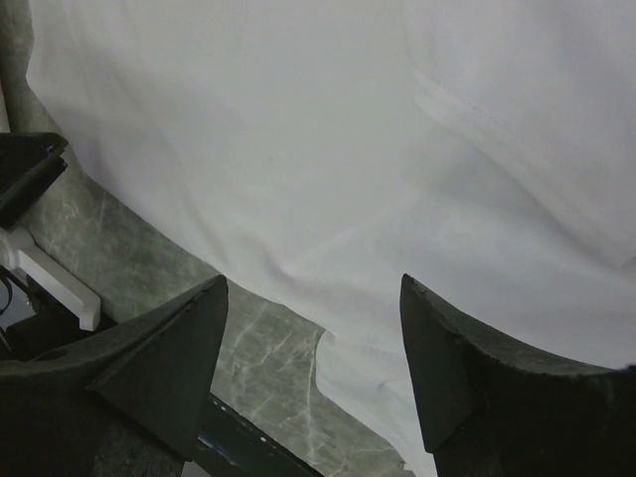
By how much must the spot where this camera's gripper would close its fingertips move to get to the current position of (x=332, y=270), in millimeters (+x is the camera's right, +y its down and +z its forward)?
(10, 4, 115)

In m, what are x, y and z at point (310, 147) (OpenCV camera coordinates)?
(-0.010, -0.055, 0.243)

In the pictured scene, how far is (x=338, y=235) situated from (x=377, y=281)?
39 millimetres

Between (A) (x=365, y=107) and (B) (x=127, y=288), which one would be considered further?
(B) (x=127, y=288)

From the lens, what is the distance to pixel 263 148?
0.261 meters

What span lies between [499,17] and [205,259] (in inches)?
10.60

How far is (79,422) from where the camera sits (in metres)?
0.061

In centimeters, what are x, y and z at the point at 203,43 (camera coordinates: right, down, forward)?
(-8.3, -13.0, 26.1)

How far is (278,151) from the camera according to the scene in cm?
25.6

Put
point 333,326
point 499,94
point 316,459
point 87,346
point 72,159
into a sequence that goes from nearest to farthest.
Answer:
point 87,346 → point 499,94 → point 333,326 → point 316,459 → point 72,159

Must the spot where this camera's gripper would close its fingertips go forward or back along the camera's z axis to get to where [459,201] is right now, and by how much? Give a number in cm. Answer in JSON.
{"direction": "forward", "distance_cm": 5.8}

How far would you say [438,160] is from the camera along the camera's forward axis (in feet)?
0.675

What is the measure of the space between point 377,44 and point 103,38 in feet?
0.791

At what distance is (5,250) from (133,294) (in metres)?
0.224

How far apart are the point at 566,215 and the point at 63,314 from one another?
21.43 inches

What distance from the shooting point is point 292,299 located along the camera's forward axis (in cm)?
29.3

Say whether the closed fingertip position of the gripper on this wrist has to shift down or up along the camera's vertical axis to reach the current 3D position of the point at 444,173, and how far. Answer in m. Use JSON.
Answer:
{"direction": "up", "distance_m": 0.052}

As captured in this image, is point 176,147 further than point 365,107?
Yes

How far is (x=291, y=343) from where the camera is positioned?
31.1 centimetres

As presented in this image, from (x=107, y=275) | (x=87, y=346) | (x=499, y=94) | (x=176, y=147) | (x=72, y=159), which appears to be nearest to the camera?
(x=87, y=346)

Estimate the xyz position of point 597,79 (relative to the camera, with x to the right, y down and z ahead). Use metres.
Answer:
(0.114, -0.066, 0.162)

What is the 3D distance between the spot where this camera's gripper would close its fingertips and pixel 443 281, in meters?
0.107

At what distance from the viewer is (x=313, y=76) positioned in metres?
0.227

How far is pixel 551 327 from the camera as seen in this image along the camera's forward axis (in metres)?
0.203

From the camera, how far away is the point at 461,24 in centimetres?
18.1

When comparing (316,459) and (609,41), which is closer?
(609,41)

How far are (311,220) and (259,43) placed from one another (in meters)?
0.114
